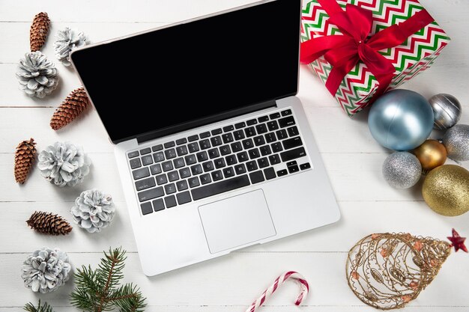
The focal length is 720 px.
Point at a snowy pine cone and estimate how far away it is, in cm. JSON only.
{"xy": [64, 164], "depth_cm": 113.7}
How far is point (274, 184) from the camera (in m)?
1.14
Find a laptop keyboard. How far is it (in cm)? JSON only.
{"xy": [217, 161], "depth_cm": 114.0}
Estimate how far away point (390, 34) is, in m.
1.12
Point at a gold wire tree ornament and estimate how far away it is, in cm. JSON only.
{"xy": [395, 267], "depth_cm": 109.5}
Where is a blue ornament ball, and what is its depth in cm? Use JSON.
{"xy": [401, 120], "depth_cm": 111.3}
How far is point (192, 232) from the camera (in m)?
1.12
